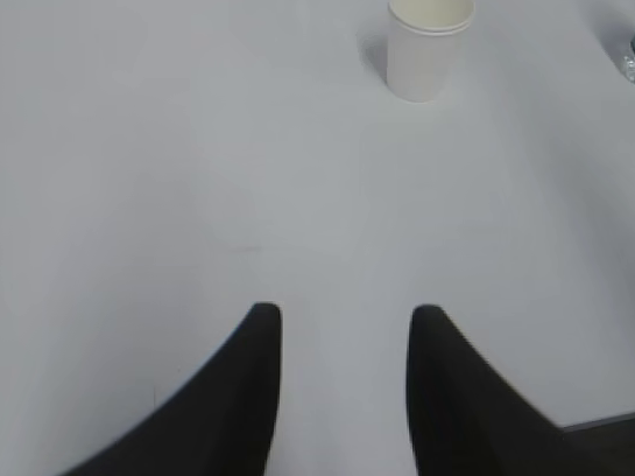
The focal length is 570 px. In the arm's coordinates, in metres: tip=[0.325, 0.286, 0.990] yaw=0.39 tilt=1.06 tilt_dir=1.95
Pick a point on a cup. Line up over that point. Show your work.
Cup: pixel (431, 11)
Spot straight below the gripper: below the picture
Gap right in the picture ≈ 0.078 m
Gap up in the picture ≈ 0.384 m
Picture right, in the arm's axes = (cos(yaw), sin(yaw)) = (cos(0.39), sin(0.39)) = (0.925, 0.380)
Picture up, in the arm's axes = (-sin(yaw), cos(yaw)) = (-0.380, 0.925)
Move = gap right · picture right + gap up · picture up = 0.078 · (0.925, 0.380) + 0.384 · (-0.380, 0.925) = (-0.074, 0.385) m
Goal = tip + move = (0.325, 0.286) + (-0.074, 0.385) = (0.251, 0.671) m
Distance to move = √((-0.074)² + 0.385²) = 0.392 m
Lined up before the move (within 0.02 m)? 0.392 ≥ 0.02, so no
